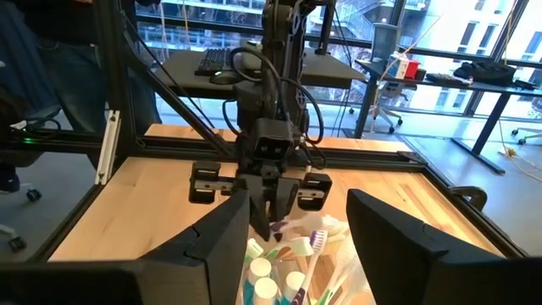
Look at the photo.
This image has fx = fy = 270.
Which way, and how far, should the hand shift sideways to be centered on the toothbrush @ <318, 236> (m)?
right by 0.028 m
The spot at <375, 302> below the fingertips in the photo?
yes
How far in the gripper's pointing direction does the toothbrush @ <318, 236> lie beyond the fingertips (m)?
~0.114 m
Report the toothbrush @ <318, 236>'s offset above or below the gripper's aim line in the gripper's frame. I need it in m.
down by 0.106 m
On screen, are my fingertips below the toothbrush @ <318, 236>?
no
